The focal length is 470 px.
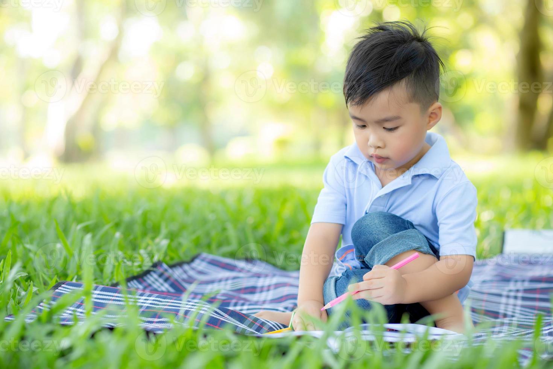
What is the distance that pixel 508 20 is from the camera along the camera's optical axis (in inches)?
416

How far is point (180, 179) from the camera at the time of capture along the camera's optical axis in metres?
4.55

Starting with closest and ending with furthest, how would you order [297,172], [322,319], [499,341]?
[499,341] < [322,319] < [297,172]

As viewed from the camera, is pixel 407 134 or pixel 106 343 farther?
pixel 407 134

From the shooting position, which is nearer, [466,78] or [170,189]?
[170,189]

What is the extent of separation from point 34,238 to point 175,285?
72cm

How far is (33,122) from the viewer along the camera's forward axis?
1016 inches

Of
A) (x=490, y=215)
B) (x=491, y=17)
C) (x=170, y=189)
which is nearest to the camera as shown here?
(x=490, y=215)

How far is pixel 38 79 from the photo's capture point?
16625 mm

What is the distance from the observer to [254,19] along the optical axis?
11.8 meters

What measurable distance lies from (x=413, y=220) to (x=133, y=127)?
3265 cm

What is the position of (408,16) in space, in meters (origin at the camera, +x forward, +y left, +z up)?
(7.33, -2.08, 2.65)

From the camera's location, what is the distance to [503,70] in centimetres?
1509

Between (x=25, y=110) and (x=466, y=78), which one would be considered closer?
(x=466, y=78)

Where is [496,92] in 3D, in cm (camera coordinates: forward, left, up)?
(1398, -660, 277)

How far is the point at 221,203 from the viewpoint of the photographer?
282 centimetres

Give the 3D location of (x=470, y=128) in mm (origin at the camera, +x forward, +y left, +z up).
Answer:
(25234, -10533, 3008)

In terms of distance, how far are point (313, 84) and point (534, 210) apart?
7738 mm

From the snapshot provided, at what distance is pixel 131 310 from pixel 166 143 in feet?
107

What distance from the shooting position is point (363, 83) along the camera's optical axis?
4.17ft

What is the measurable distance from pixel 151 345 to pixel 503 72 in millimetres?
16786

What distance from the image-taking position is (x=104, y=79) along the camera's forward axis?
6.98m

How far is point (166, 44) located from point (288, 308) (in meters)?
13.9
